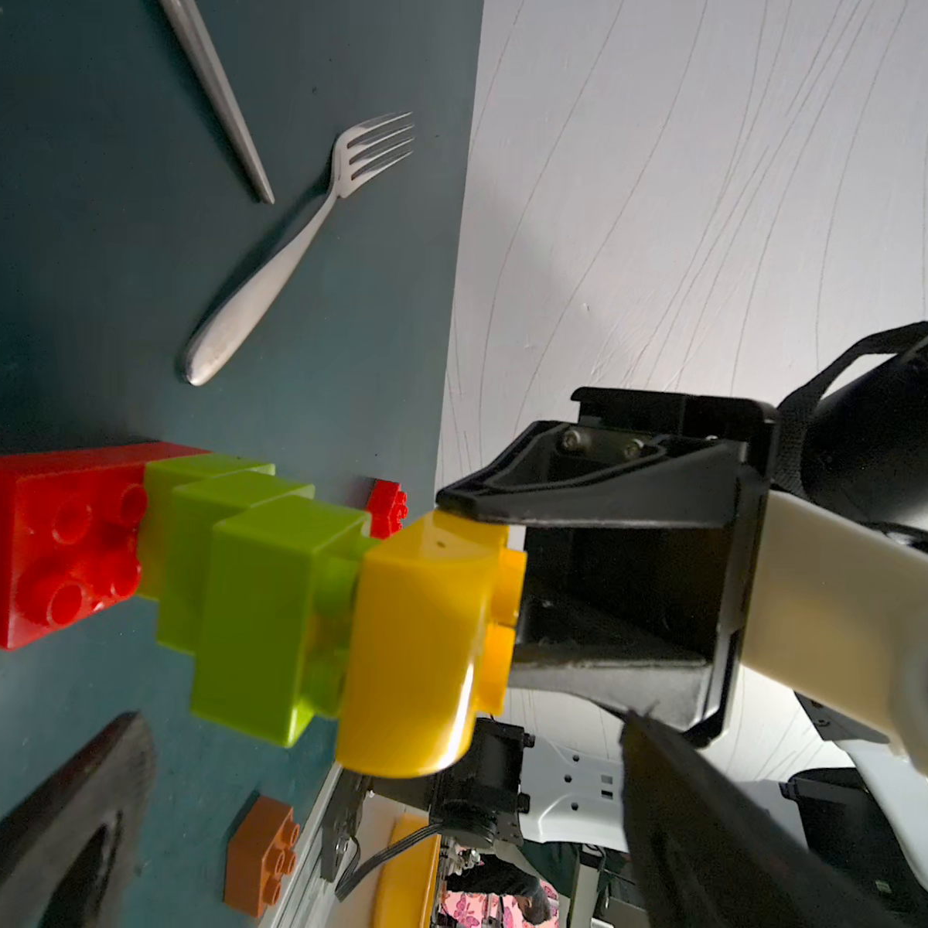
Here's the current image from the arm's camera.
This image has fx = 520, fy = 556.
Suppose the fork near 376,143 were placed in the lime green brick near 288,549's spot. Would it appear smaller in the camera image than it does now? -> no
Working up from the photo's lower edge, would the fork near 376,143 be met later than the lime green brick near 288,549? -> yes
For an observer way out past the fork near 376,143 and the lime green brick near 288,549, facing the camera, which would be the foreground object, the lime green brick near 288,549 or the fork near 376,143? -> the fork
